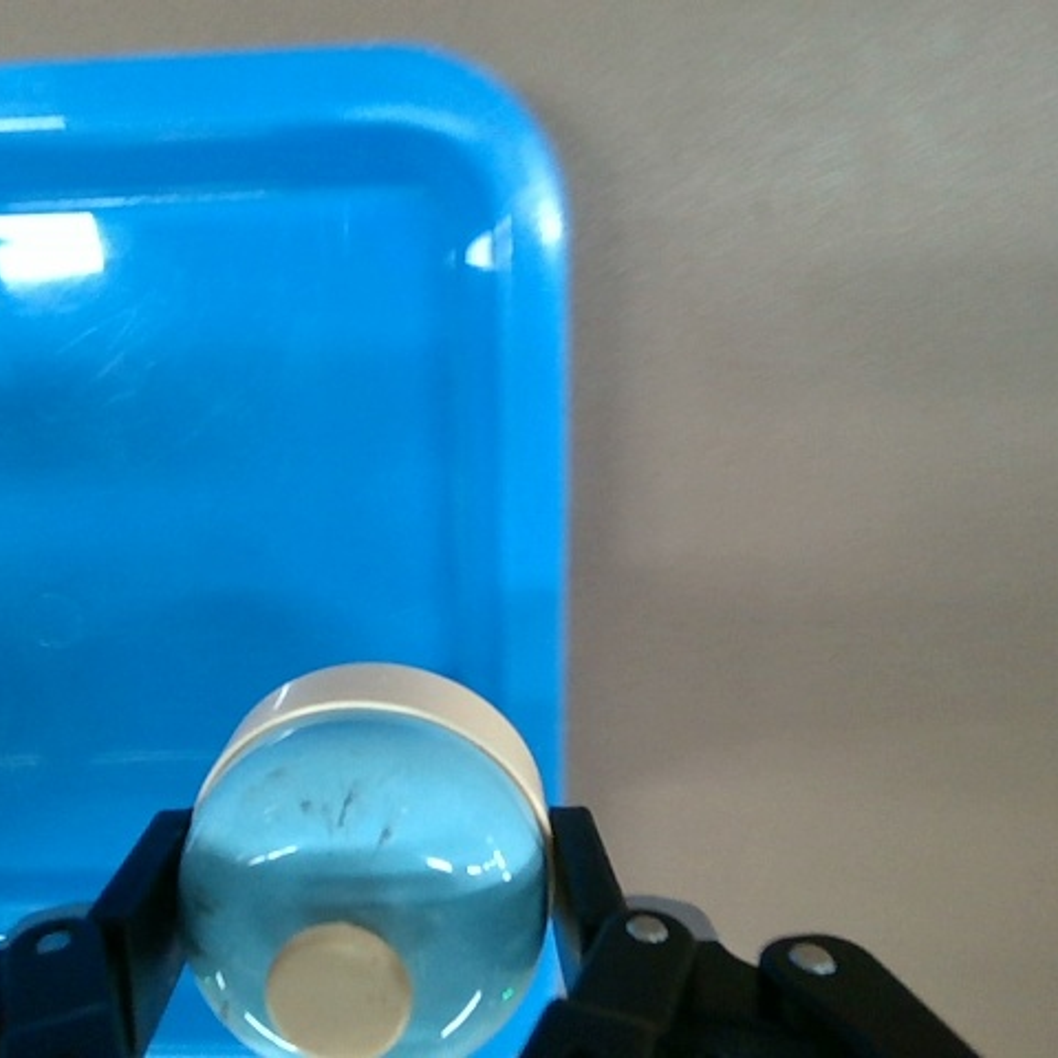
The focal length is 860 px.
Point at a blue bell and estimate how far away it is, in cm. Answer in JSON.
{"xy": [371, 880], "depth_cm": 11.9}
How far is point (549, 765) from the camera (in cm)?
20.8
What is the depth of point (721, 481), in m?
0.220
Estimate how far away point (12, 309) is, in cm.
21.4
